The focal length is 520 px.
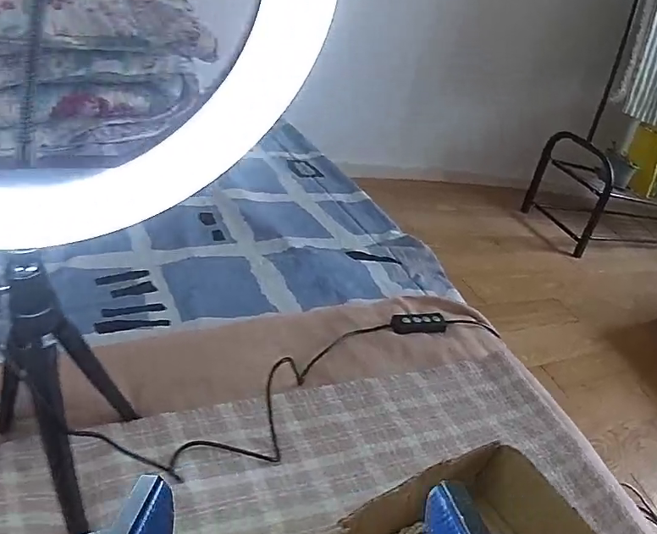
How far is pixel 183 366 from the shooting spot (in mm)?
459

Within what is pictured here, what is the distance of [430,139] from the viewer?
6.158 feet

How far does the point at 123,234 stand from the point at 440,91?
141.7cm

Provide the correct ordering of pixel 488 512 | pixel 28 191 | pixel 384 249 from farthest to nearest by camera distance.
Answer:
pixel 384 249, pixel 488 512, pixel 28 191

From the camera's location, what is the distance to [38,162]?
0.701 ft

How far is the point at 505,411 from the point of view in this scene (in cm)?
49.3

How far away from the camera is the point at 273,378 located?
0.47 metres

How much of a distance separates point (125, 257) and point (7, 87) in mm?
453

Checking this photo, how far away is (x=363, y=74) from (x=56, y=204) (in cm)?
154.4

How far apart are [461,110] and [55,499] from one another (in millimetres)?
1847

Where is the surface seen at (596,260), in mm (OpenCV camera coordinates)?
(990, -58, 1756)

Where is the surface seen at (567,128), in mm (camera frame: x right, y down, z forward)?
(1053, -647, 2092)

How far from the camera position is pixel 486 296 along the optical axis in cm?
134.4

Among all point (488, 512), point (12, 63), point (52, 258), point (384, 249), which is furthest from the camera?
point (384, 249)

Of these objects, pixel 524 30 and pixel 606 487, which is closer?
pixel 606 487

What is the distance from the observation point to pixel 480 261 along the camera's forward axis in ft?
4.94

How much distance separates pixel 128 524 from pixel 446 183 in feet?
6.62

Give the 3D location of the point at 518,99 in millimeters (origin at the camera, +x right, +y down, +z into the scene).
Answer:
(751, -686, 1910)

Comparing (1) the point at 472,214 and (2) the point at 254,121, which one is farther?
(1) the point at 472,214

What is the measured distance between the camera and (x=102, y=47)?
19.5 centimetres

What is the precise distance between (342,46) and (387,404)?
134.8cm

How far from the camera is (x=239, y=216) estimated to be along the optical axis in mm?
768

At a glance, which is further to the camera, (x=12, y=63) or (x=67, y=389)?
(x=67, y=389)
